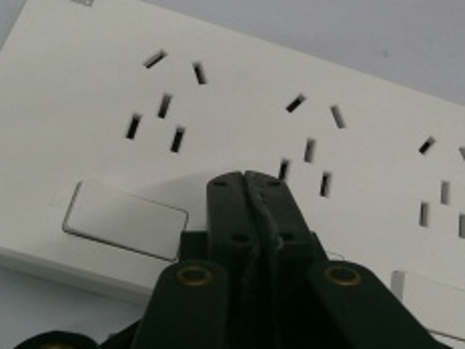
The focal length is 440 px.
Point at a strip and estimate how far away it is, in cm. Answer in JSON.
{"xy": [349, 155], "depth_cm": 13.0}
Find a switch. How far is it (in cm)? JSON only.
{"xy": [125, 219], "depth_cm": 11.1}
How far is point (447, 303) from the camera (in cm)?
11.9
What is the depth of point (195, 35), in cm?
13.4
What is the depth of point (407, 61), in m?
0.179
